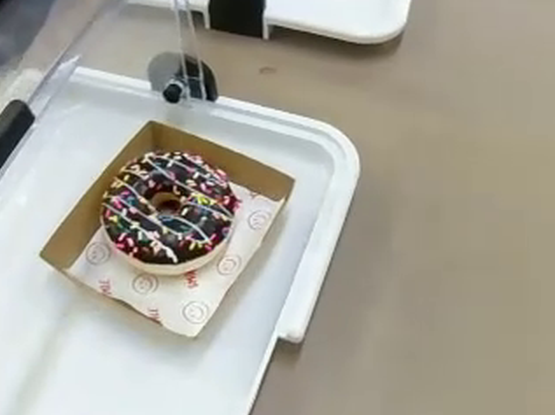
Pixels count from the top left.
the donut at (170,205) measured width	3.6 in
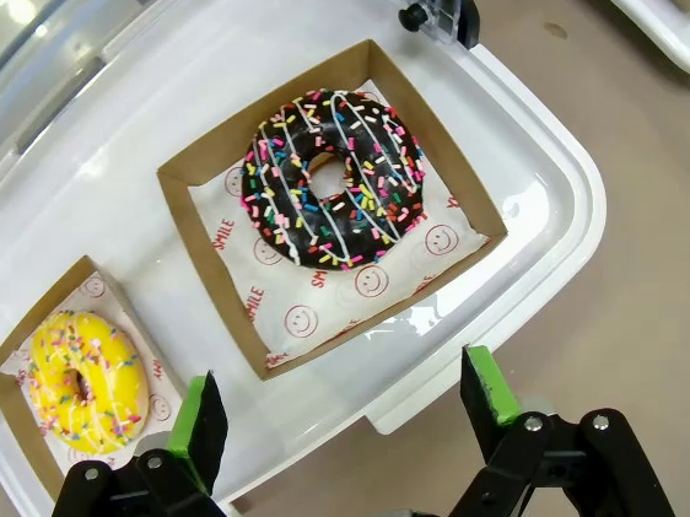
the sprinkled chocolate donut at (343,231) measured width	3.5 in
